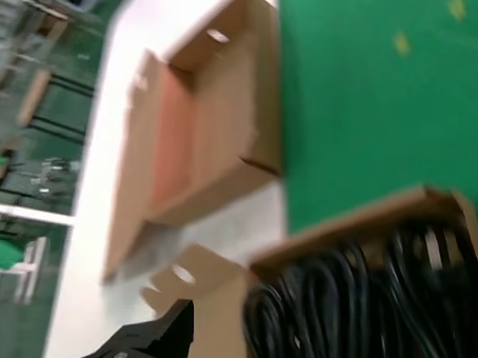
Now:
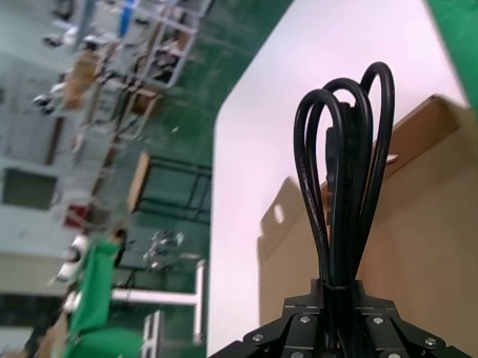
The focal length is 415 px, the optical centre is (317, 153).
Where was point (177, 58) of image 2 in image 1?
out of view
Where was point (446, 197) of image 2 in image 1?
[250, 62]
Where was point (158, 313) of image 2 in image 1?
[43, 240]
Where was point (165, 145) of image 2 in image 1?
[72, 75]
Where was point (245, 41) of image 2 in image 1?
out of view
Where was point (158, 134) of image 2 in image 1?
[65, 61]
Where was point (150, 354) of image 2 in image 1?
[29, 277]
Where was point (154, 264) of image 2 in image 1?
[44, 190]
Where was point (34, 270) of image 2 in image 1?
out of view
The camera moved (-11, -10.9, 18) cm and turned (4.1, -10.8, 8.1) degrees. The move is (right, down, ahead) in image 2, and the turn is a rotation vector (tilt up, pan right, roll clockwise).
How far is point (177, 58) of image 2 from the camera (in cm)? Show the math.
In image 1: out of view, so can't triangulate
Depth: about 382.8 cm
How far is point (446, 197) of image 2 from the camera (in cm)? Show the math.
In image 1: (250, 62)
Lens distortion: small
With the camera's turn undone = (250, 62) rotated by (-4.1, 10.8, -8.1) degrees = (319, 98)
Parallax in x = 319 - 446 = -127 px
Pixels from centre = 319 - 317 = 2 px
Depth = (focal length * move right - pixels from centre * move ahead) / parallax = (415 * (-11) - 2 * 18) / (-127) = (-4565 - 36) / (-127) = -4601 / (-127) = 36.2 cm
